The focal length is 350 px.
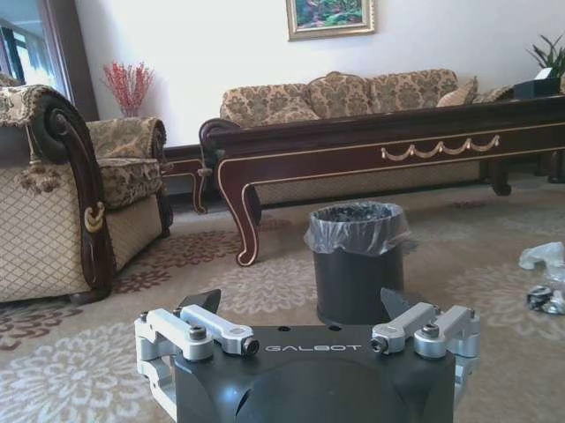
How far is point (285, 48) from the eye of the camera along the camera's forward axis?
312.3 centimetres

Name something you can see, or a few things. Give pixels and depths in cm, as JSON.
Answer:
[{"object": "trash", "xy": [539, 300], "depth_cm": 79.1}, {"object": "bin", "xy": [355, 263], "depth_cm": 75.2}]

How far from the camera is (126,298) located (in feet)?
3.71

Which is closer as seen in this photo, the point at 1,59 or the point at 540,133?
the point at 540,133

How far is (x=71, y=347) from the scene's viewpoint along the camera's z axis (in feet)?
2.80

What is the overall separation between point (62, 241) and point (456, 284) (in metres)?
1.17

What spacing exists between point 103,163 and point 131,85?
82.51 inches

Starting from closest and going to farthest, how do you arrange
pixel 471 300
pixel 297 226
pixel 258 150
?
pixel 471 300
pixel 258 150
pixel 297 226

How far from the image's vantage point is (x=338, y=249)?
0.75 m

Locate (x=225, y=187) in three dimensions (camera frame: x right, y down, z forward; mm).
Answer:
(-212, -107, 1255)

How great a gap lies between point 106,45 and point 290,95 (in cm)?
168.9

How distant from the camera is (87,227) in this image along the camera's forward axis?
1083 mm

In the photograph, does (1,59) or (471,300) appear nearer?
(471,300)

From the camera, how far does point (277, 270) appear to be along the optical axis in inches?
48.99

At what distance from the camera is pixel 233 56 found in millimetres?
3108

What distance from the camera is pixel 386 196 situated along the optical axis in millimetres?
2479

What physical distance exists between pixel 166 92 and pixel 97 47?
2.231 feet

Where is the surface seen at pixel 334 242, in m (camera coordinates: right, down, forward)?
(0.106, 0.055, 0.739)
